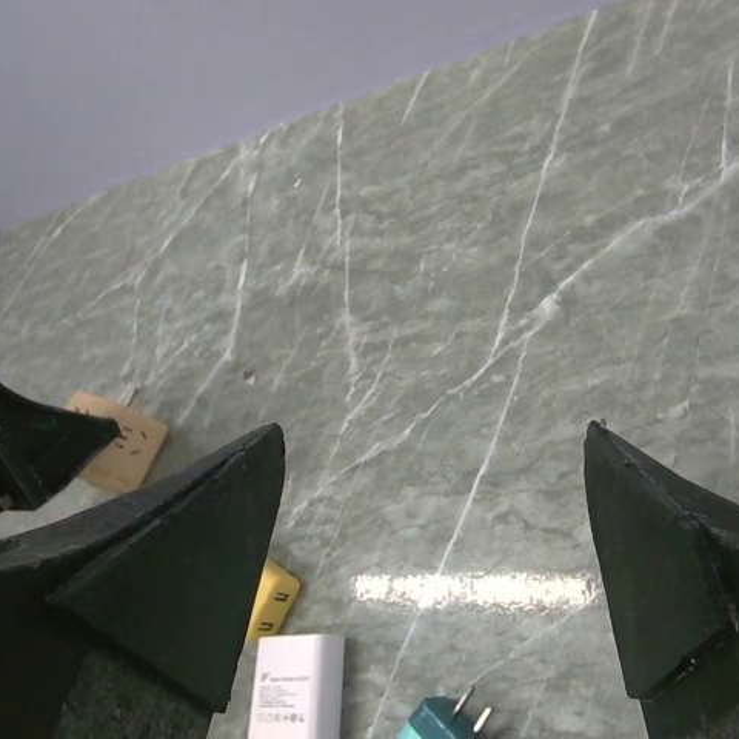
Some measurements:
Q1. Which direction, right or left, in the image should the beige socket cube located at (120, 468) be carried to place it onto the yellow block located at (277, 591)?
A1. right

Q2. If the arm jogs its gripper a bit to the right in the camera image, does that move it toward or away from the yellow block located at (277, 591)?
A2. away from

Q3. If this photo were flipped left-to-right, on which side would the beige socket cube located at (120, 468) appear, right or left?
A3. right

